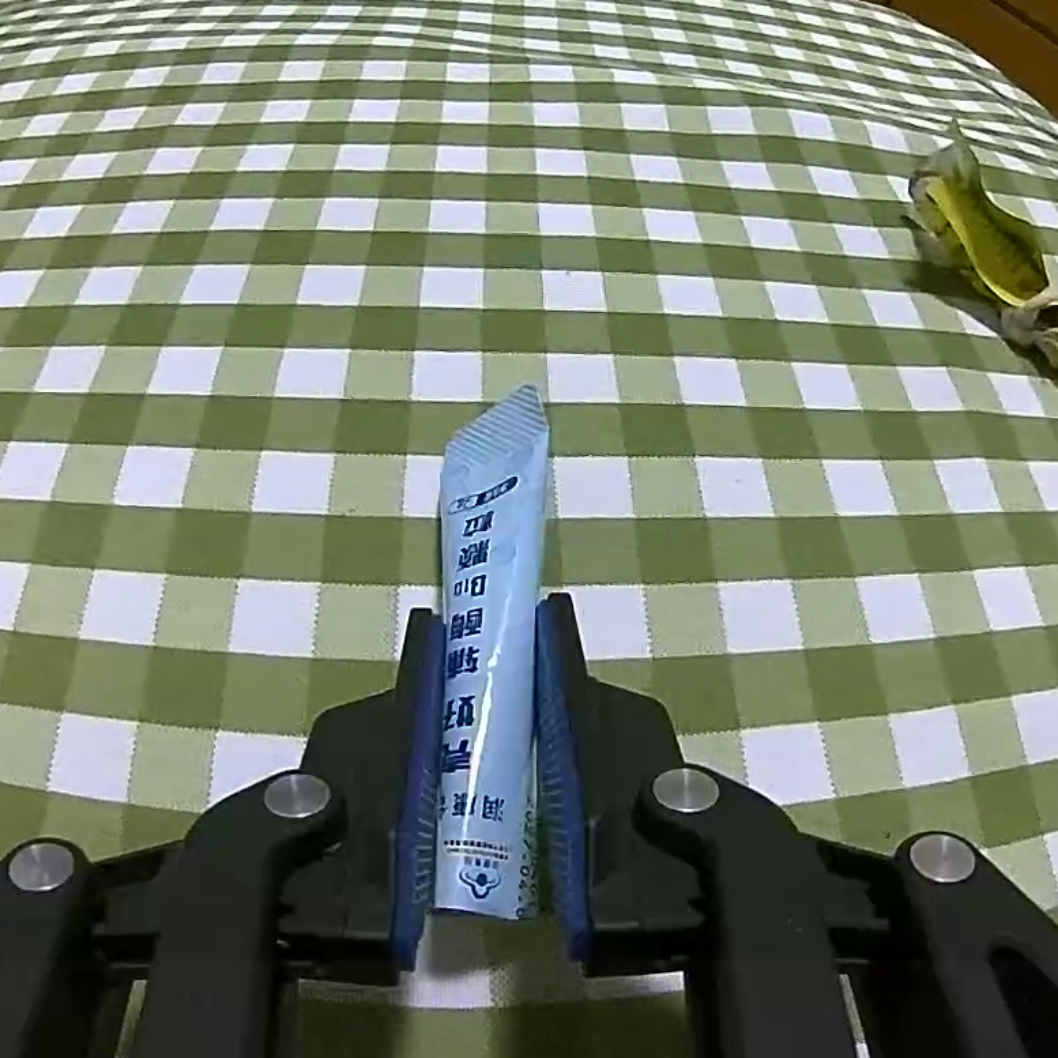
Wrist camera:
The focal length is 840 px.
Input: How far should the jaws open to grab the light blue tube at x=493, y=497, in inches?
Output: 0.4 inches.
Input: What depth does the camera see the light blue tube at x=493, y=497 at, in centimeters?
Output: 12.8 centimeters.
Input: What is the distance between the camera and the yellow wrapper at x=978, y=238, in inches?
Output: 7.3 inches.
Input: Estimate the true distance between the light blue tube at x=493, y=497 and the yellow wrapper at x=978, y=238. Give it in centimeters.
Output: 14.9 centimeters.
